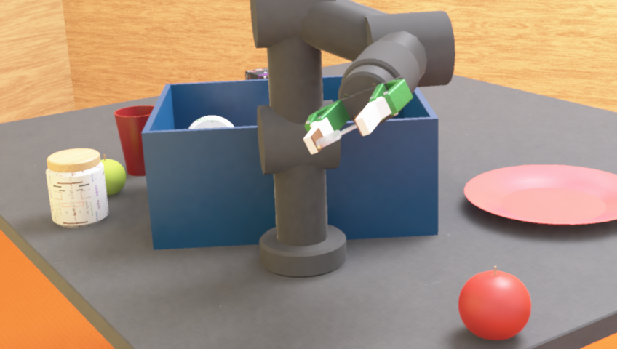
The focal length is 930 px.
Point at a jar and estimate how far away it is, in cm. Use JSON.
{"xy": [76, 187], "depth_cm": 136.9}
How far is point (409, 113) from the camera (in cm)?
147.8
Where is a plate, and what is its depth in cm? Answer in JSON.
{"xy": [546, 194], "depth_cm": 143.6}
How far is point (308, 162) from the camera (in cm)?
116.2
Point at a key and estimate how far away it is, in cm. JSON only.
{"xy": [332, 137], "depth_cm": 88.1}
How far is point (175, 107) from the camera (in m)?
1.534
